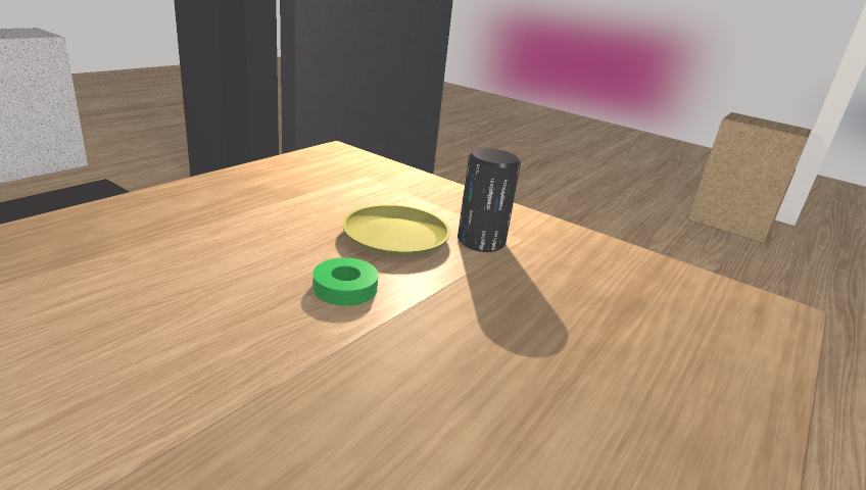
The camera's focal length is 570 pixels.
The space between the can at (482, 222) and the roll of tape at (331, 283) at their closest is 15cm.
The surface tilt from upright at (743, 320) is 90°.
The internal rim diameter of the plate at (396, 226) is 13cm.
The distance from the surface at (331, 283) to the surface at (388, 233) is 17cm.
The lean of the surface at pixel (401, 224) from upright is 89°.
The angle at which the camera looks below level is 27°.
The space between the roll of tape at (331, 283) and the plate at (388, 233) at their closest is 4cm.
